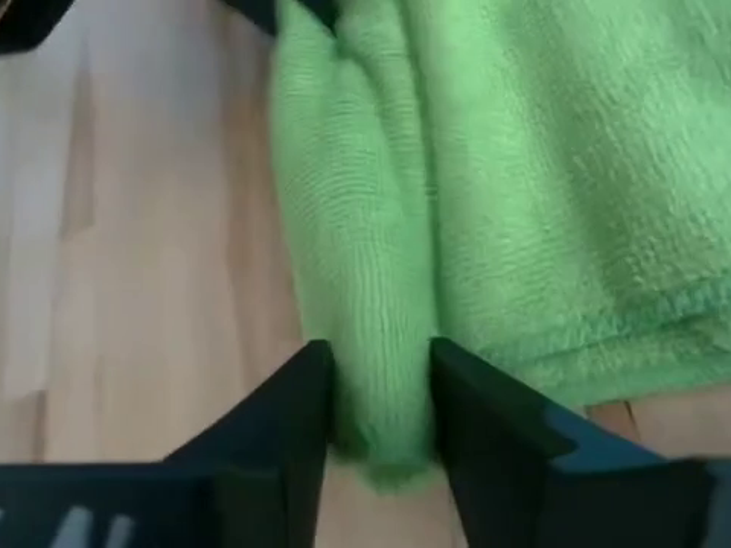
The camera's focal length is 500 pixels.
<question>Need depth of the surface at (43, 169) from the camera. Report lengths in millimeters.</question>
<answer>249 mm.</answer>
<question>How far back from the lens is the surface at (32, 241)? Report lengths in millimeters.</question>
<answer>243 mm.</answer>
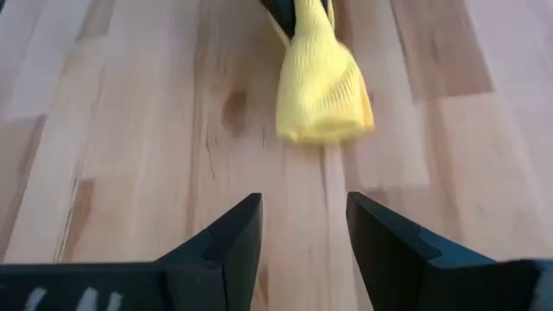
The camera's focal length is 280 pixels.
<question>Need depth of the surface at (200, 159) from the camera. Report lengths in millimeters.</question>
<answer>177 mm.</answer>
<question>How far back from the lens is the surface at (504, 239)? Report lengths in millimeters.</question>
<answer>130 mm.</answer>
